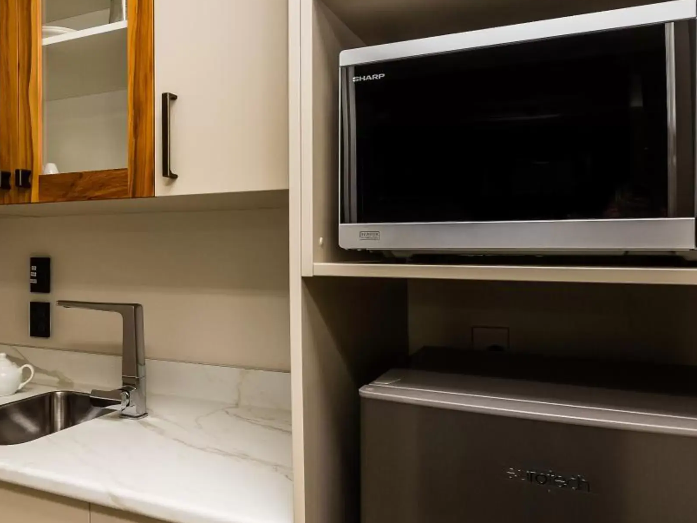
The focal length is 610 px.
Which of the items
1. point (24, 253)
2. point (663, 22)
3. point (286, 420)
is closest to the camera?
point (663, 22)

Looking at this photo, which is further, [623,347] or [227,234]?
[227,234]

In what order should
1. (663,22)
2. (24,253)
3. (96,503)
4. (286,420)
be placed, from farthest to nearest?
(24,253) > (286,420) > (96,503) > (663,22)

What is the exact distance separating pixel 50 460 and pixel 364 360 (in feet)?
2.14

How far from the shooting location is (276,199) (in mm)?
1371

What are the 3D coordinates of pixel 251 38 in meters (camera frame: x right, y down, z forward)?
(-0.20, -0.45, 1.20)

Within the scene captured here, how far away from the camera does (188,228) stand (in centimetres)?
167

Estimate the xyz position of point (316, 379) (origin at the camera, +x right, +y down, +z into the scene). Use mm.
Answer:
(-56, 188, 971)

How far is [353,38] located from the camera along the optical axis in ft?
3.63

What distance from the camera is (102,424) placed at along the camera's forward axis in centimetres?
141

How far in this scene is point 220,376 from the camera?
64.0 inches

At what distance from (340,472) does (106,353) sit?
99 cm

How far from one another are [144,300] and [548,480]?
4.03 feet

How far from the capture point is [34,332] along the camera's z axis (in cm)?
185

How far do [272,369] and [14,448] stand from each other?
0.66 m

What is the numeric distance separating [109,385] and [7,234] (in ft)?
2.20

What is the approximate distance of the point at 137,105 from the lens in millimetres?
1268

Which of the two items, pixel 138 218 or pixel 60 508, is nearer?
pixel 60 508

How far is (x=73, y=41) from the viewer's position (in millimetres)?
1369

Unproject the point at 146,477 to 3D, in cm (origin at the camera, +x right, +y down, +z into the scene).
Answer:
(-37, 40, 106)

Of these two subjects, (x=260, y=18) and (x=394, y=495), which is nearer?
(x=394, y=495)

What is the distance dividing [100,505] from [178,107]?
0.81 m

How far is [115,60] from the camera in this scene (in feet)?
4.39
